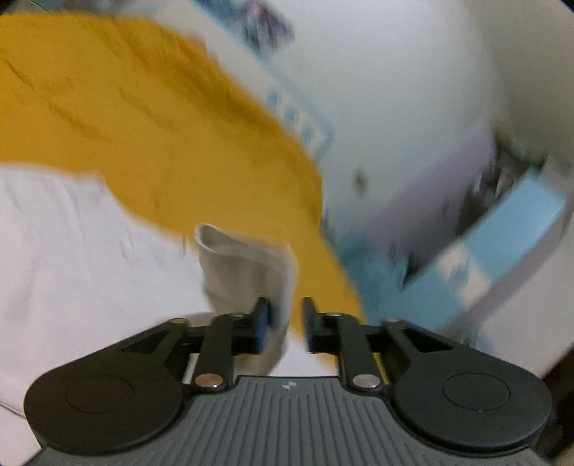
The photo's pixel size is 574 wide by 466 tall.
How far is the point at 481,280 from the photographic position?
50.52 inches

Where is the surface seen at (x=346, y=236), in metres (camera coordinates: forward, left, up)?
(2.276, -0.509, 0.038)

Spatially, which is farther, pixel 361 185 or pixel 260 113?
pixel 361 185

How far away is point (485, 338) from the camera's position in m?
1.485

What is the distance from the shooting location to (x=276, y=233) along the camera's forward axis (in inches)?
32.59

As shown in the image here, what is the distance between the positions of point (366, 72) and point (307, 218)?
3.947 ft

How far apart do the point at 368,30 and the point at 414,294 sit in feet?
6.070

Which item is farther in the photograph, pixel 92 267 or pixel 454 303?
pixel 454 303

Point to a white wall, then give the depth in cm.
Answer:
(395, 79), 161.3 cm

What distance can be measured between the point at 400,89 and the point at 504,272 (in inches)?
57.89

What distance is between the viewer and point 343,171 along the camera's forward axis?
2.003 m

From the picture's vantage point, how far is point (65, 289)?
0.684 ft

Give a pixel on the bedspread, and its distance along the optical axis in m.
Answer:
[126, 108], 0.575 m

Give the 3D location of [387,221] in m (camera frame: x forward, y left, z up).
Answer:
(1.805, -0.706, 0.138)

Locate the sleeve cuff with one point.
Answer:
(248, 269)

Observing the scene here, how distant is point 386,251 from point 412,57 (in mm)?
1541

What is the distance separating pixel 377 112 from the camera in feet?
5.772

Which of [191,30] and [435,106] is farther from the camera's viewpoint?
[435,106]

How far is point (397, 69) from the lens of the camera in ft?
5.130

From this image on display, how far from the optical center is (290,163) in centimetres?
151.6
